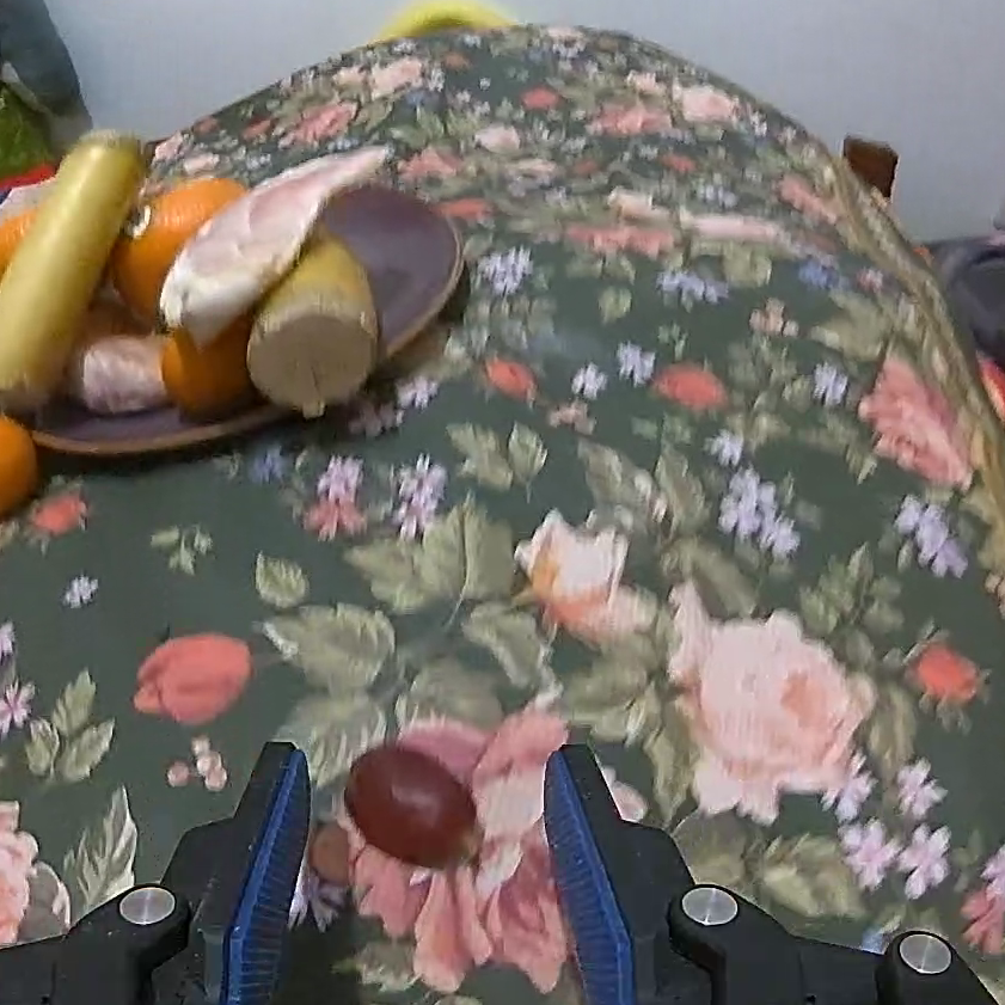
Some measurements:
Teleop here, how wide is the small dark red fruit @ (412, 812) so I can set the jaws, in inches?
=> 1.1 in
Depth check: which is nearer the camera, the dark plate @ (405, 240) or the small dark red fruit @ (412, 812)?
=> the small dark red fruit
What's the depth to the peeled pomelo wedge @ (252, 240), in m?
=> 0.195 m
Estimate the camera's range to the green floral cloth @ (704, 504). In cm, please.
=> 19.3 cm
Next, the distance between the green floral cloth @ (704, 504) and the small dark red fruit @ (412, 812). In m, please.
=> 0.120 m
